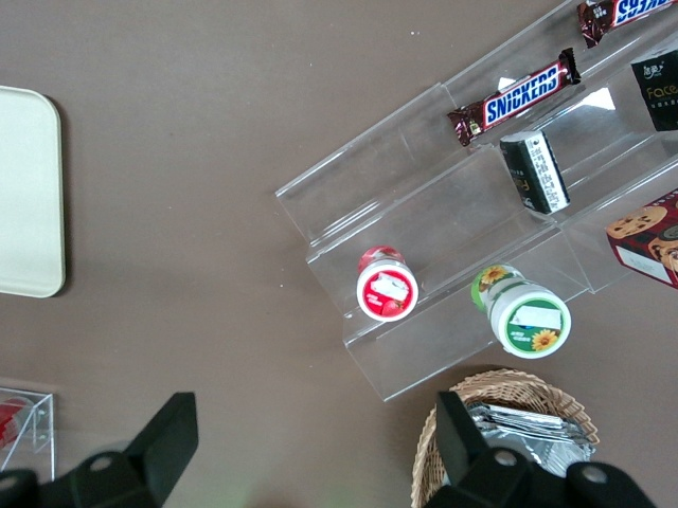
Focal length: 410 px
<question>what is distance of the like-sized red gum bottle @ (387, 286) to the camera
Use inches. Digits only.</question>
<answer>14.1</answer>
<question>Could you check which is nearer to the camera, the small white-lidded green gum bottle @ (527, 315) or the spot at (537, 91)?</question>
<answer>small white-lidded green gum bottle @ (527, 315)</answer>
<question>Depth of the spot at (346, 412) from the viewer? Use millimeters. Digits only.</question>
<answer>587</answer>
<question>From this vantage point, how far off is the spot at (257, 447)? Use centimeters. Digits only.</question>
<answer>60.6</answer>
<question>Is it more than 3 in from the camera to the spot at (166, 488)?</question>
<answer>yes</answer>
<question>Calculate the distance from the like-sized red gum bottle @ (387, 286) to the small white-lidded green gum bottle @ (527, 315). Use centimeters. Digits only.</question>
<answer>11.5</answer>
